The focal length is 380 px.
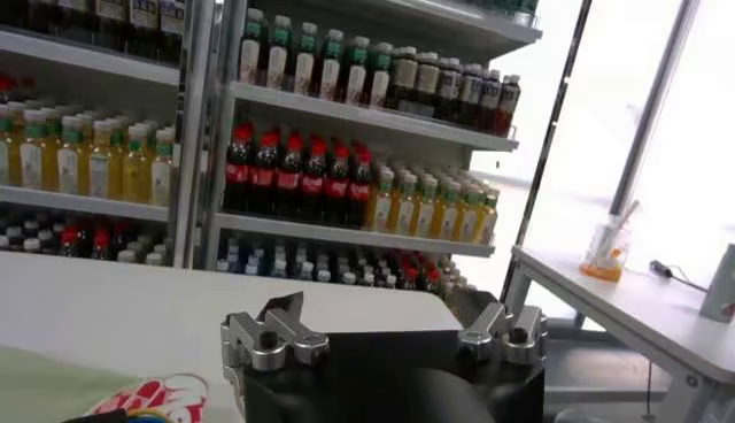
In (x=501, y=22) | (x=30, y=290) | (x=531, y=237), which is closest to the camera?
(x=30, y=290)

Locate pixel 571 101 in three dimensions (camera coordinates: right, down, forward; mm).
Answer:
(974, -558, 1849)

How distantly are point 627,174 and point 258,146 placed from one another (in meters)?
1.937

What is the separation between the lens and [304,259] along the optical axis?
1220 mm

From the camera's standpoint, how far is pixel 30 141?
0.937 metres

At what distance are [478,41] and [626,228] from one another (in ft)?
2.519

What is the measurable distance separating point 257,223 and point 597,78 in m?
1.770

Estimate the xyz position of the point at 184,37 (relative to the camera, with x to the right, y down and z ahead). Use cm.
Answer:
(-42.5, -40.4, 85.4)

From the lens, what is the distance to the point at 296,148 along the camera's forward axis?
1.095 meters

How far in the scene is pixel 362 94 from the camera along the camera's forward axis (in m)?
1.134

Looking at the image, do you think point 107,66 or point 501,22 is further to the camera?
point 501,22

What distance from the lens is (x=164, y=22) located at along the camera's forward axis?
0.969 meters

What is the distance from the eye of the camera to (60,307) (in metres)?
0.411

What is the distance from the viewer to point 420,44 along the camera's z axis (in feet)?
4.583

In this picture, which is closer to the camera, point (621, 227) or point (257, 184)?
point (621, 227)

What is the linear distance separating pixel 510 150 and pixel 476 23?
40.4 cm

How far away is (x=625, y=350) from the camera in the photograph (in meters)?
2.354

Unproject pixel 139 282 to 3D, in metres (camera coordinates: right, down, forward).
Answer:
(-0.302, 0.086, 0.491)

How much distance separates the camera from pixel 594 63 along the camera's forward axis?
1.828 m

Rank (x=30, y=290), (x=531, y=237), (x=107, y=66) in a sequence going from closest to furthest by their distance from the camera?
(x=30, y=290) < (x=107, y=66) < (x=531, y=237)

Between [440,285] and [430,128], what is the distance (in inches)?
20.18

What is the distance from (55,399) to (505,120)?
1241 mm

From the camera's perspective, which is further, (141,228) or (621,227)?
(141,228)
